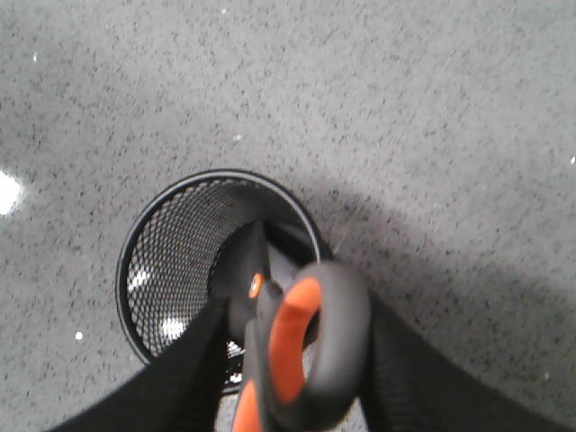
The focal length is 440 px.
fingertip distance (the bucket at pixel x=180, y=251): 11.5 centimetres
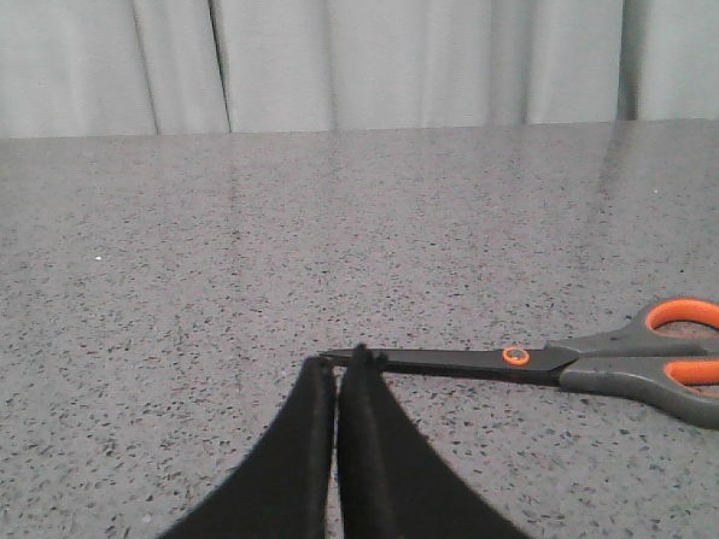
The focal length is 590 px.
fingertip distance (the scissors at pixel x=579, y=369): 15.9 centimetres
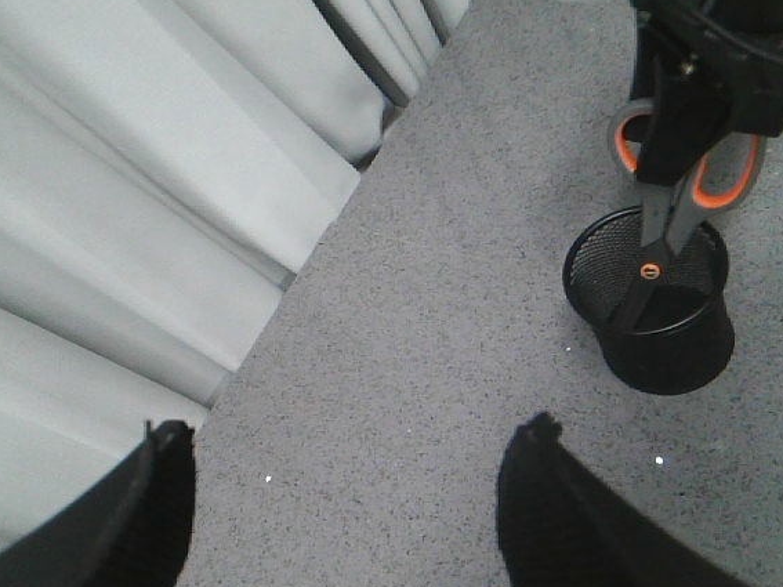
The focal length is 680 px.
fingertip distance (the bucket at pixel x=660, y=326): 31.3 centimetres
